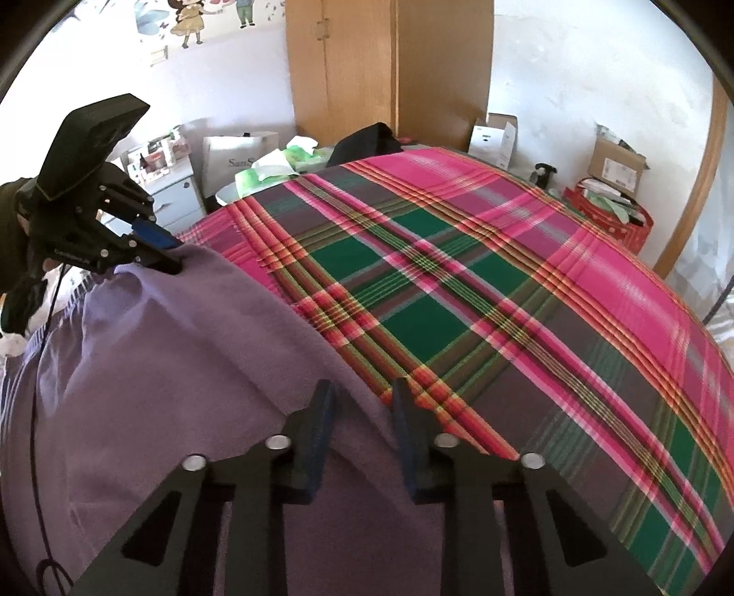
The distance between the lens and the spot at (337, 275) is 179 millimeters.
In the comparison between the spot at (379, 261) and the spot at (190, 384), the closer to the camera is the spot at (190, 384).
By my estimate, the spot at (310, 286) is 173 millimeters from the camera.
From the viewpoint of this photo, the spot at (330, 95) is 902 millimeters away.
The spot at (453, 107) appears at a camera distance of 832 millimeters.
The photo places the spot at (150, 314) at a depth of 148 millimeters.
